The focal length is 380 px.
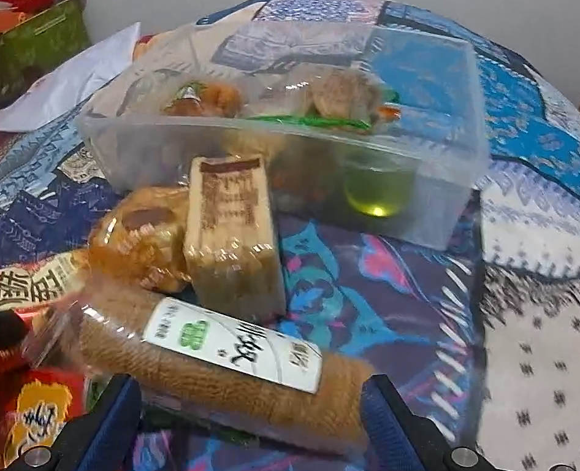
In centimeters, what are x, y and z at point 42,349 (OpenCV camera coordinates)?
(-11.0, 4.8, 13.8)

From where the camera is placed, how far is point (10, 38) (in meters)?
0.992

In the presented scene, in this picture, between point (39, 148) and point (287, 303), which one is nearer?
point (287, 303)

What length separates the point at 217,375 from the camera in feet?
0.369

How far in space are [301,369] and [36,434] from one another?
0.368ft

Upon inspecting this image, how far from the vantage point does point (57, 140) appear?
363 mm

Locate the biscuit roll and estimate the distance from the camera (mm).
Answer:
(222, 365), 113 mm

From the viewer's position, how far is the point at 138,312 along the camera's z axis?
0.118m

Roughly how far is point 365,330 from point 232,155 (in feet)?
0.392

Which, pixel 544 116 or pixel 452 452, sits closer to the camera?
pixel 452 452

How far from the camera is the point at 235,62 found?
0.403 m

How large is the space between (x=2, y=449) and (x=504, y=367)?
22.2 cm

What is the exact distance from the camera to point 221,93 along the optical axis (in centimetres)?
24.5

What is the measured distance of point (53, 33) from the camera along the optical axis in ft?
3.891

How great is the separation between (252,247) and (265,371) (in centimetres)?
5.4

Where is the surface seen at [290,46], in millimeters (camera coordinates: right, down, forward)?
(6, -229, 421)

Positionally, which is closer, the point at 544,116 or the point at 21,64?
the point at 544,116

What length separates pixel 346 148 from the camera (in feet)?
0.595
